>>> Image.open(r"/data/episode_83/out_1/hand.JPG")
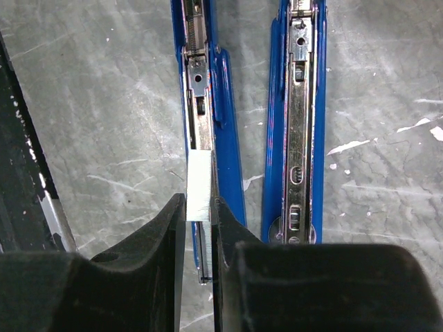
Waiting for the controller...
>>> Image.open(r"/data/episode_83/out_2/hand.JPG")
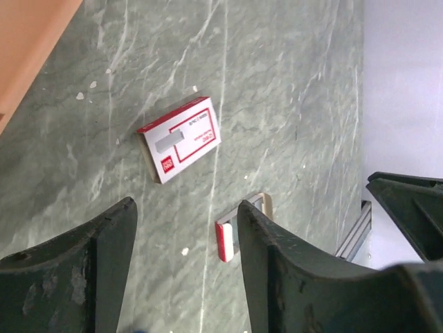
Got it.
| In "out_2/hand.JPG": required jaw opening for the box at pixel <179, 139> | 41 millimetres |
